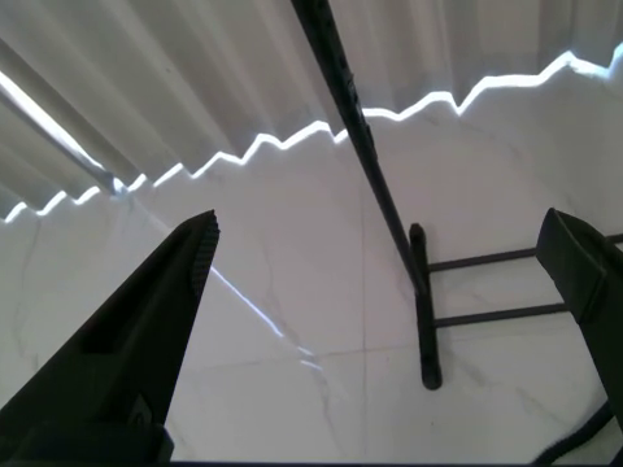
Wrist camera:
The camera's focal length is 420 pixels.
**Measured from the camera, is the spot at pixel [24, 252] farther than the spot at pixel [24, 81]?**
yes

**what is distance of the spot at pixel [191, 155] to the camera
Use a full sentence.**
The estimated depth of the spot at pixel [191, 155] from the camera is 1.48m.

**What's the depth of the spot at pixel [13, 361] in this frame? Use a full sentence.**
Measured from the camera, the spot at pixel [13, 361] is 1.30m away.

**What is the direct line distance between the spot at pixel [13, 361] and the spot at pixel [262, 254]? Use a full sentence.**
As the crow flies, the spot at pixel [13, 361] to the spot at pixel [262, 254] is 0.81m.

